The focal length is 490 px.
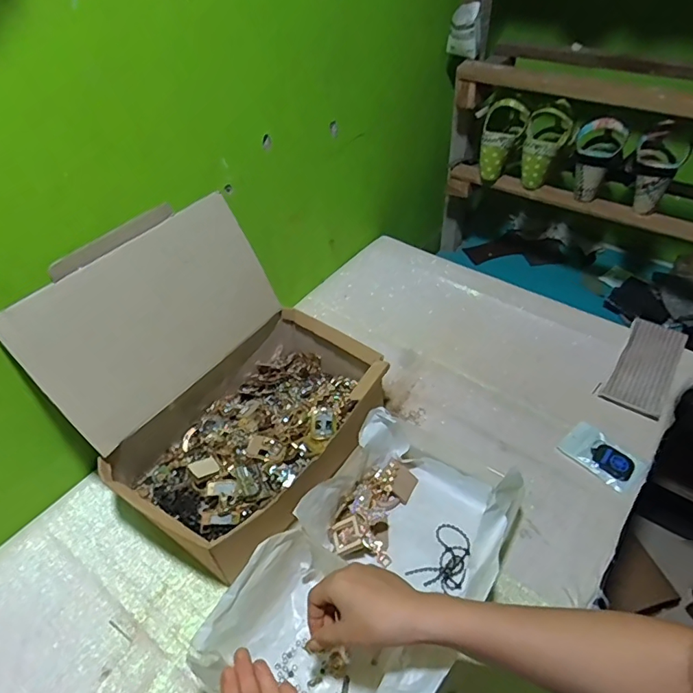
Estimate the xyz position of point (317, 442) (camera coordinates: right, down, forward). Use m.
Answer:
(-0.038, 0.126, 0.643)

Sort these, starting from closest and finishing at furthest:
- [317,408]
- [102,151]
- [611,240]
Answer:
[102,151], [317,408], [611,240]

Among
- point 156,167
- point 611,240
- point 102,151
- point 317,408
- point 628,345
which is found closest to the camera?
point 102,151

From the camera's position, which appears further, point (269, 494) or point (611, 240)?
point (611, 240)

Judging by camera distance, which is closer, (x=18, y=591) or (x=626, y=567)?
(x=18, y=591)

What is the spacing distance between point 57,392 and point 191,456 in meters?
0.183

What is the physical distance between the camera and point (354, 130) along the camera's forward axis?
32.90 inches

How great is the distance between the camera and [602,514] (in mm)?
603

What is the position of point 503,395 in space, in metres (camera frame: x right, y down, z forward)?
(0.236, 0.074, 0.737)

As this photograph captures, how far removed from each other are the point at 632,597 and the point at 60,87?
1.378m

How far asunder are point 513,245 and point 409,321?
0.481 meters

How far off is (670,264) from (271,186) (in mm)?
886

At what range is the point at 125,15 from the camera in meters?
0.481

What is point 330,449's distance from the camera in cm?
57.5

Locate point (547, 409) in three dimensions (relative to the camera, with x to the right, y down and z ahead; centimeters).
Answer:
(29.3, 9.3, 71.7)

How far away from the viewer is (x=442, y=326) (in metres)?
0.827

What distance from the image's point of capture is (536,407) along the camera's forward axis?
2.361ft

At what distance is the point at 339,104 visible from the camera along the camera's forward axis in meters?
0.791

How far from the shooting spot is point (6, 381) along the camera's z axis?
0.534 meters

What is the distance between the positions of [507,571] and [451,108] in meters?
0.843

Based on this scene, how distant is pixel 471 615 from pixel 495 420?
1.161ft

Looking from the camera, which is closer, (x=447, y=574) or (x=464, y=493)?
(x=447, y=574)

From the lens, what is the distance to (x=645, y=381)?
0.720 metres
